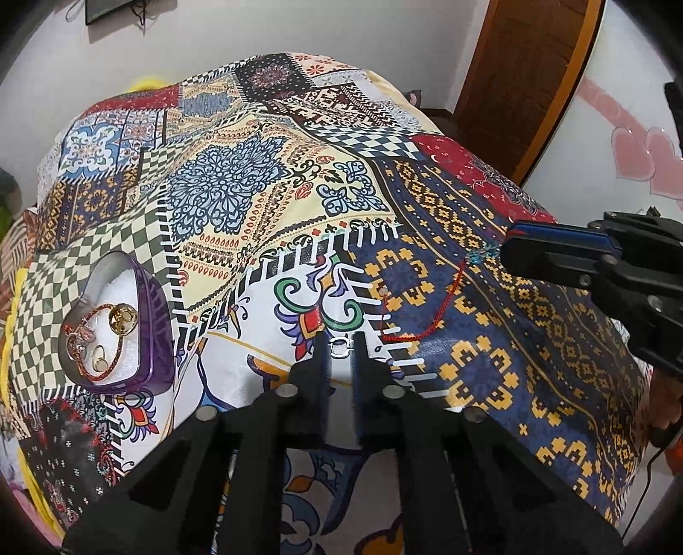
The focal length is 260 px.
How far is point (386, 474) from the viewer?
8.1cm

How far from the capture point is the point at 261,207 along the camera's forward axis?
17.6cm

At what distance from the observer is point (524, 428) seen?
83 mm

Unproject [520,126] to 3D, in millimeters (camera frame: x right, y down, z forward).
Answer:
(1127, -947, 1179)

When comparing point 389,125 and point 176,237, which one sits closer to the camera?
point 176,237

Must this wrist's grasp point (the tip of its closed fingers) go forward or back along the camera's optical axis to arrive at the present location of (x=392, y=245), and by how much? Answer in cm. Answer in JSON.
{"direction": "forward", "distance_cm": 2.8}

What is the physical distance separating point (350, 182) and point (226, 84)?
0.539 meters

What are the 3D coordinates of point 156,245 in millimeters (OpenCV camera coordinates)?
(-148, -24, 169)

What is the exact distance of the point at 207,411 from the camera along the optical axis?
2.56 inches

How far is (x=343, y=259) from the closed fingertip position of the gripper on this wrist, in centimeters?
4.6

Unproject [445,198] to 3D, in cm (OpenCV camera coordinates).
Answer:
(9.0, -6.6, 20.9)

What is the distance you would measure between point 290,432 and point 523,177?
4.251 ft

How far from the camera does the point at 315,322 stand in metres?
0.122

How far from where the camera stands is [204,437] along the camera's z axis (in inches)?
2.15

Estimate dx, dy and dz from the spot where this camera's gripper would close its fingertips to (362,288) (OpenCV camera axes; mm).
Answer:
(10, -28, 6)

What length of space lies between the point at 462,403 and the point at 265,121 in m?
0.305

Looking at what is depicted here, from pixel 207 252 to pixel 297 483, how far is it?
157 millimetres

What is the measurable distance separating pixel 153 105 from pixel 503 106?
1878mm

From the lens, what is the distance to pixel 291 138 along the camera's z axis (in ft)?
0.700

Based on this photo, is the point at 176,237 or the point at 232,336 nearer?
the point at 232,336

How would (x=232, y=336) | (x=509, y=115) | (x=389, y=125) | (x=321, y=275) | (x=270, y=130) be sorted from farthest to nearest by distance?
(x=509, y=115) > (x=389, y=125) > (x=270, y=130) > (x=321, y=275) > (x=232, y=336)

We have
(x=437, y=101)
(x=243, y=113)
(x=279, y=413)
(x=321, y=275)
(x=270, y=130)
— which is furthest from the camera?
(x=437, y=101)

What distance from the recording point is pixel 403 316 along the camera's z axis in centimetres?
12.8

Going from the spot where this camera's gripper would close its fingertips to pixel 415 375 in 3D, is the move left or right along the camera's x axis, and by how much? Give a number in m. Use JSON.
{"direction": "right", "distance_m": 0.033}

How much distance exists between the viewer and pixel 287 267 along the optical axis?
13.7 centimetres

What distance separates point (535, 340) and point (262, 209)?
0.199 metres

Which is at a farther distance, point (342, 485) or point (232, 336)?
point (232, 336)
